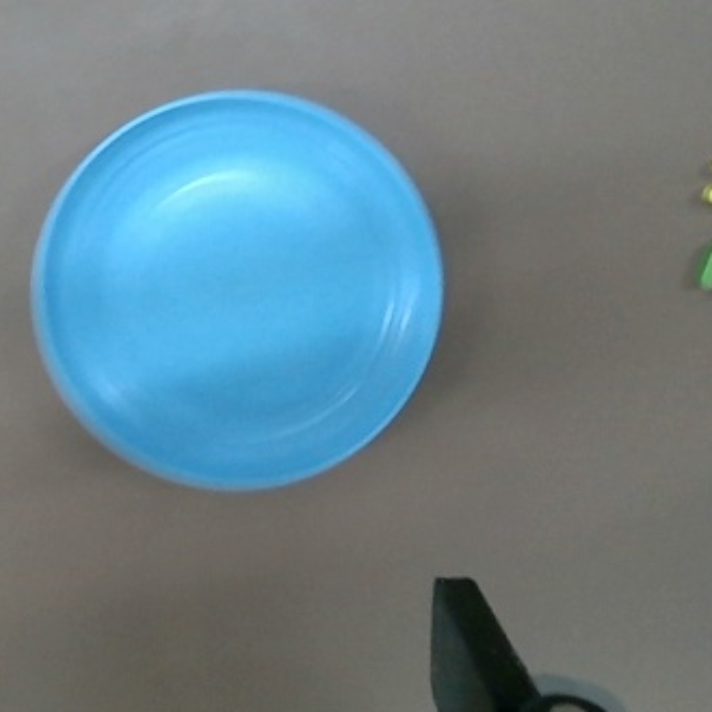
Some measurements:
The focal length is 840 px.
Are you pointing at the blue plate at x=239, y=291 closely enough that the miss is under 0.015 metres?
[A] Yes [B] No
B
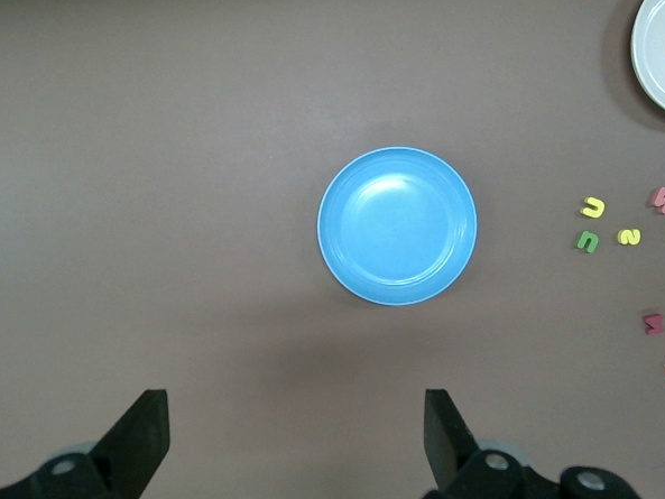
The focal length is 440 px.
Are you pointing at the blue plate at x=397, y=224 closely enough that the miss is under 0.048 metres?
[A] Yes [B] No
B
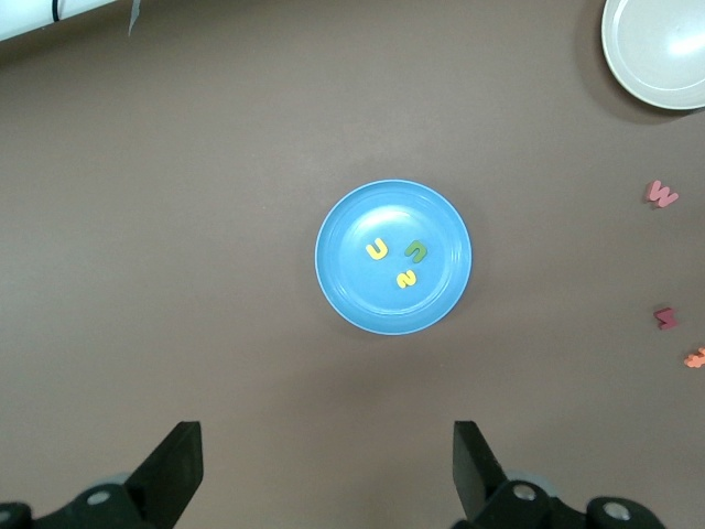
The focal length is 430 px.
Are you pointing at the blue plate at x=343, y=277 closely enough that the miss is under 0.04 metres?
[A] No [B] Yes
B
